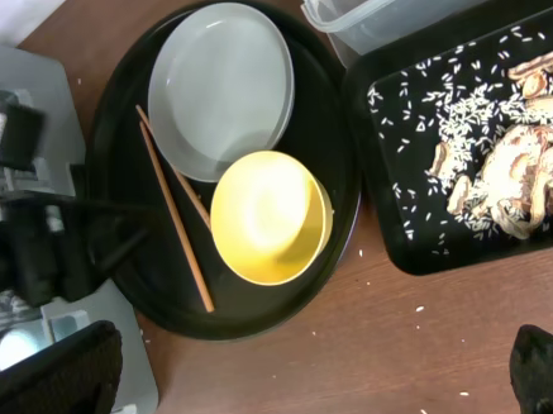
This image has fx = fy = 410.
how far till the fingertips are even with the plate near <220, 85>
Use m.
Moving straight along its axis, the tool tip reaches the level of the plate near <220, 85> after 0.386 meters.
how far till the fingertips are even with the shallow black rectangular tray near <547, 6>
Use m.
Moving straight along its axis, the tool tip reaches the level of the shallow black rectangular tray near <547, 6> after 0.281 meters.
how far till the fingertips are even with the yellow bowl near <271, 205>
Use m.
Moving straight along its axis, the tool tip reaches the level of the yellow bowl near <271, 205> after 0.299 meters.
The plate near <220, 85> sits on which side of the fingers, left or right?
Compared with the jaws, the plate near <220, 85> is off to the left.
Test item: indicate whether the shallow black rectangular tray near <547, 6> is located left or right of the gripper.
To center on the shallow black rectangular tray near <547, 6>, the arm must translate right.
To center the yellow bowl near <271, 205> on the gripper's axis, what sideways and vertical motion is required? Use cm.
The in-plane displacement from the gripper axis to the yellow bowl near <271, 205> amounts to 4.5 centimeters to the left and 11.1 centimeters down.
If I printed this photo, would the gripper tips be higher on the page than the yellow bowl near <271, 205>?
No.
